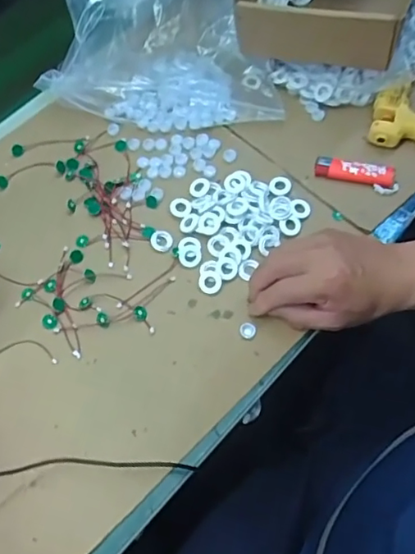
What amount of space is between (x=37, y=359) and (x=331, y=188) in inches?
14.08

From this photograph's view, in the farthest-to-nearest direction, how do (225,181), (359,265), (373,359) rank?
(373,359) → (225,181) → (359,265)

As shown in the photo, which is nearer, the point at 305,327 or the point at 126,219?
the point at 305,327

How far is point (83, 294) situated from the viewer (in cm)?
52.6

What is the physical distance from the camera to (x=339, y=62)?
61.3 centimetres

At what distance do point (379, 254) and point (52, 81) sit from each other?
1.330 ft

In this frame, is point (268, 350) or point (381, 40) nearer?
point (268, 350)

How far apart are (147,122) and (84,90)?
8.1cm

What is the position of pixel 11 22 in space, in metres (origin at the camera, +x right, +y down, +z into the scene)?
(-0.273, -0.352, 0.710)

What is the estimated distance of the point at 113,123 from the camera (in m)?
0.621

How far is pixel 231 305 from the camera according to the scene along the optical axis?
53.1 centimetres

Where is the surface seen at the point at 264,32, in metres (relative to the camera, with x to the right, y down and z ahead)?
(0.062, -0.275, 0.604)

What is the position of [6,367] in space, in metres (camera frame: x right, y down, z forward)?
(-0.194, 0.087, 0.494)

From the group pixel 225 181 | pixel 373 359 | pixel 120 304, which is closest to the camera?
pixel 120 304

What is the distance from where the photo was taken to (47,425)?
0.469m

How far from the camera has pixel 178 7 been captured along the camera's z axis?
0.669m

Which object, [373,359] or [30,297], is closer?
[30,297]

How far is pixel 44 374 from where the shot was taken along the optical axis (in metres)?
0.493

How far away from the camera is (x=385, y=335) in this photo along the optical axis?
0.631 metres

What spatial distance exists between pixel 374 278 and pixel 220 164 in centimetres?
22.0

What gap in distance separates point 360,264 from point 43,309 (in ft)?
1.000

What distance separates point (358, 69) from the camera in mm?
618

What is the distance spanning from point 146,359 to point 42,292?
0.130 metres
